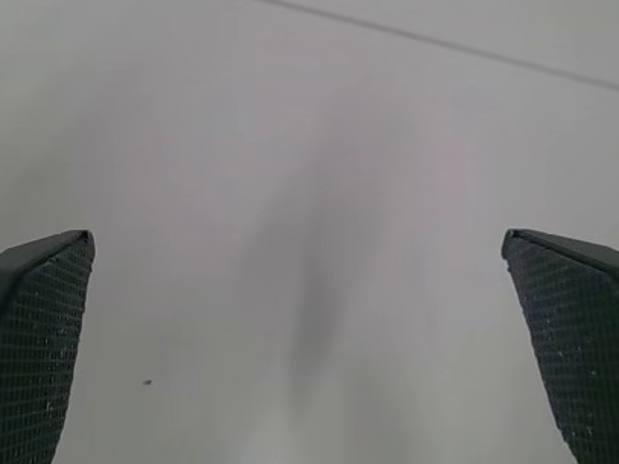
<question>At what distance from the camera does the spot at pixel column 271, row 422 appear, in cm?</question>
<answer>Roughly 15.8cm.</answer>
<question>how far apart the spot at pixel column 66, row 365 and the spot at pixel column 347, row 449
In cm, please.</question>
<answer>Roughly 9.1cm.</answer>
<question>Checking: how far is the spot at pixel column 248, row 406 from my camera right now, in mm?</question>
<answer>Roughly 159mm.</answer>
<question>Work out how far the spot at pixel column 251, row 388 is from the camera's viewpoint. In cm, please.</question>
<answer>Roughly 16.2cm.</answer>
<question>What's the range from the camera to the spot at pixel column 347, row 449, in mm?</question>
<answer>Roughly 155mm.</answer>
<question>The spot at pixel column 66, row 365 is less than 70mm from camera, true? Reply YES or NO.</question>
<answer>NO.</answer>
